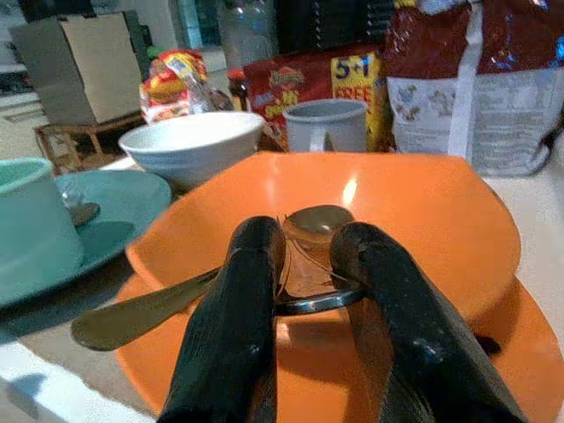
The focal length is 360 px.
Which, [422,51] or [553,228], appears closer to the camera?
[553,228]

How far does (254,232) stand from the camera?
0.276ft

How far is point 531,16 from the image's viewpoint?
28.1 cm

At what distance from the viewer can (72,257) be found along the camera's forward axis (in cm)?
26.1

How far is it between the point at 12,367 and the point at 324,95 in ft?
1.168

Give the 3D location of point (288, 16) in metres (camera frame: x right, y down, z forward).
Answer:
(0.010, -0.310, 0.571)

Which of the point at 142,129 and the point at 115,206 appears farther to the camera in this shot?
the point at 142,129

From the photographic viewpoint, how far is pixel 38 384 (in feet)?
0.592

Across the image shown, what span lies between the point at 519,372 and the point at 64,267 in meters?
0.274

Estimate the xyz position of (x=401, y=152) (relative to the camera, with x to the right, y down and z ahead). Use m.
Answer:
(0.125, -0.059, 0.373)

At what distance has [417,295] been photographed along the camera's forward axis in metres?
0.064

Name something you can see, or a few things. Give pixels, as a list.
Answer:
- orange bowl (424, 212)
- spoon (319, 218)

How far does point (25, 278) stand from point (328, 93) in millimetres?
326

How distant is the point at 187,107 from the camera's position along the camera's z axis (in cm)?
51.6

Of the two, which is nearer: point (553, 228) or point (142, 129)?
point (553, 228)

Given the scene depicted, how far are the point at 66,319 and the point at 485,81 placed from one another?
1.213 feet

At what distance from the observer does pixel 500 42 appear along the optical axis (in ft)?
0.961

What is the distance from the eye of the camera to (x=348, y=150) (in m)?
0.318
